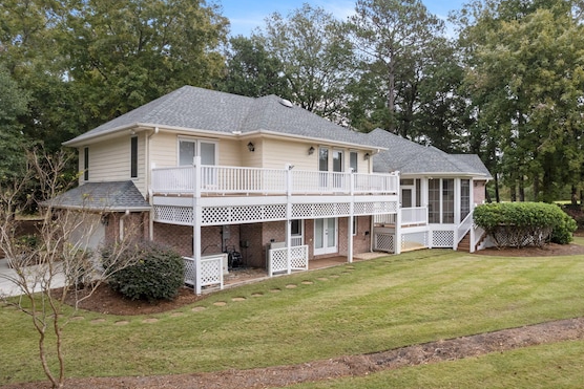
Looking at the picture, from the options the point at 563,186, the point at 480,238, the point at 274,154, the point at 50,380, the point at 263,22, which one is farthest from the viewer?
the point at 263,22

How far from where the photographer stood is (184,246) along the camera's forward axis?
12397 millimetres

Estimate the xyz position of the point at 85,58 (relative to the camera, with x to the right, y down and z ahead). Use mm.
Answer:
(-12373, -8196, 22798)

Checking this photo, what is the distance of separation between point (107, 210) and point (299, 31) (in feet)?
94.7

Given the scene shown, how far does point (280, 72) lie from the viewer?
107 feet

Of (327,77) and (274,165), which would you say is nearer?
(274,165)

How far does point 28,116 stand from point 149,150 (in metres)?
11.3

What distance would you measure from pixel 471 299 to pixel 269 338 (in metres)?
5.25

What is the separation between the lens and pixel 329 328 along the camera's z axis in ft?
23.8

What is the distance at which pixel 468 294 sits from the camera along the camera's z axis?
951cm

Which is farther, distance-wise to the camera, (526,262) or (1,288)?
(526,262)

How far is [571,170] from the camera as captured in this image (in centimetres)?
2389

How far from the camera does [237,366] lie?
5.73 meters

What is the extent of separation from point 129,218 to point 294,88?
24.3 m

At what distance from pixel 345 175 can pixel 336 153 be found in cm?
195

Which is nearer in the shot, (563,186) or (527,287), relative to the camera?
(527,287)

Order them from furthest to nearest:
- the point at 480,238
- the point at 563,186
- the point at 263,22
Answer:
the point at 263,22
the point at 563,186
the point at 480,238

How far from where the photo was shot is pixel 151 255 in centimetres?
916

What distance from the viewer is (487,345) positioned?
639 centimetres

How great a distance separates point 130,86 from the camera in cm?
2077

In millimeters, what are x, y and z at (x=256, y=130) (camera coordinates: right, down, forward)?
(-1192, -2179, 12782)

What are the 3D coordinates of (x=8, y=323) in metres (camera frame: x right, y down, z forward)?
(-5.64, 2.57, 7.66)

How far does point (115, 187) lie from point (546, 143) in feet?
80.9
